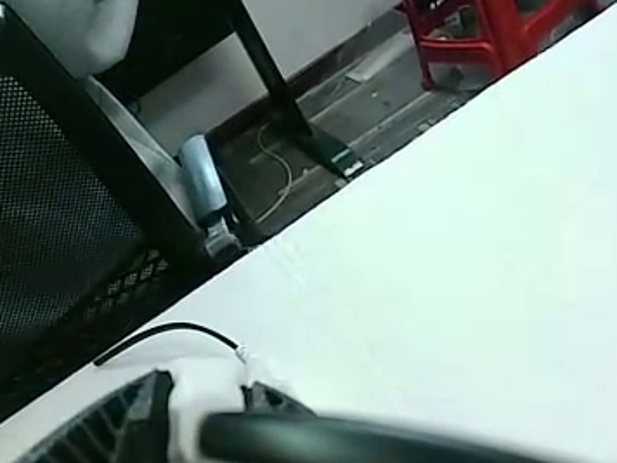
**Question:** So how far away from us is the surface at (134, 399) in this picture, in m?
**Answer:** Approx. 0.121 m.

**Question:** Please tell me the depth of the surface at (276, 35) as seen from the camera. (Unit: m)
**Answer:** Approx. 2.377 m.

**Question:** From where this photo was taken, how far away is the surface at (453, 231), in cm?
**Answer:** Approx. 44.7 cm.

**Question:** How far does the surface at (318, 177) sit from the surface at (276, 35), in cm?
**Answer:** Approx. 57.6 cm.

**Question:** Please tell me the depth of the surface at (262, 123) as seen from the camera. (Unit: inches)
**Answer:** Approx. 95.5 in.

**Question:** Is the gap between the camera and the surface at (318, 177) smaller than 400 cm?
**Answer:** Yes.

